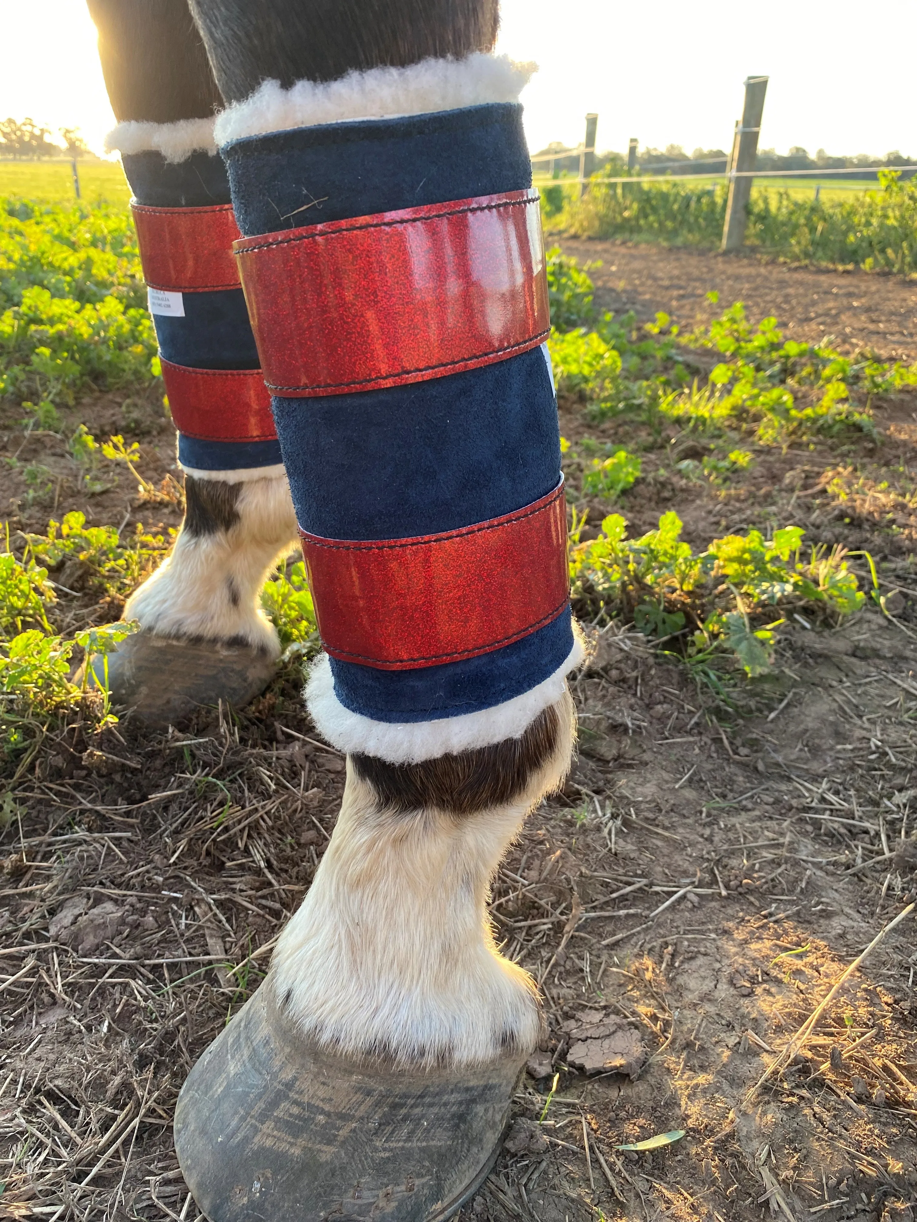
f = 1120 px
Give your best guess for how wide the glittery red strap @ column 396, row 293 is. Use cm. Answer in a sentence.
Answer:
The real-world width of the glittery red strap @ column 396, row 293 is close to 7 centimetres.
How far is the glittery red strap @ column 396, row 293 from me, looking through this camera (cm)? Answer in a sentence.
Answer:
The glittery red strap @ column 396, row 293 is at a depth of 47 centimetres.
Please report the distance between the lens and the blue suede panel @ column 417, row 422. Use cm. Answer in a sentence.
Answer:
The blue suede panel @ column 417, row 422 has a depth from the camera of 48 centimetres.
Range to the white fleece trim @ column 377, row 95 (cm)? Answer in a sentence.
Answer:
Seen from the camera, the white fleece trim @ column 377, row 95 lies at a depth of 46 centimetres.
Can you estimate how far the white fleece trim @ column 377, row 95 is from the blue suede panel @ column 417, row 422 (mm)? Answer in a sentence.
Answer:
Taking depth into account, the blue suede panel @ column 417, row 422 and the white fleece trim @ column 377, row 95 are 134 millimetres apart.
